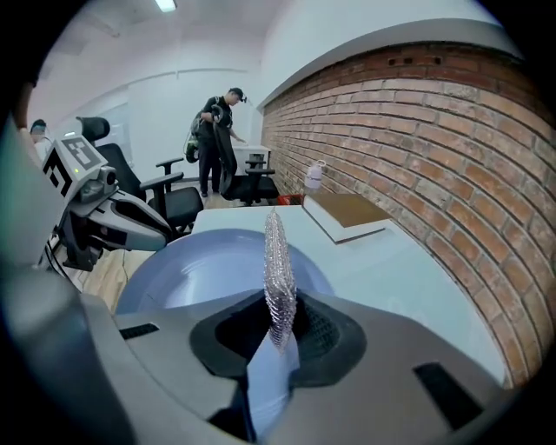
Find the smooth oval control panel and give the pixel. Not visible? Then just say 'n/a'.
n/a

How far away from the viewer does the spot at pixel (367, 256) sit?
24.7 centimeters

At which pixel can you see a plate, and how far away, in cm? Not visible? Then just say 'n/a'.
(201, 269), 17.1 centimeters

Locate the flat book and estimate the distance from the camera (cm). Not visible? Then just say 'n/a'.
(347, 213), 29.1 centimeters

